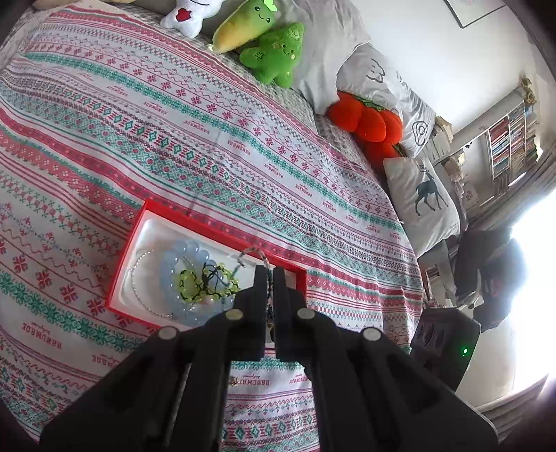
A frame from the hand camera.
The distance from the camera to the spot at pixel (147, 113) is 224 mm.
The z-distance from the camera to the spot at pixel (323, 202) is 407 mm.
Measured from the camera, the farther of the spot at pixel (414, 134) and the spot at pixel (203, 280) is the spot at pixel (414, 134).
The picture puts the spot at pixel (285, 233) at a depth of 300 mm.
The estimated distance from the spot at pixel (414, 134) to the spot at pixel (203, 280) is 1148 mm.
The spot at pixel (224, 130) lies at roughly 301 mm from the camera.
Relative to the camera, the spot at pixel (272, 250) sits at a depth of 280 mm.
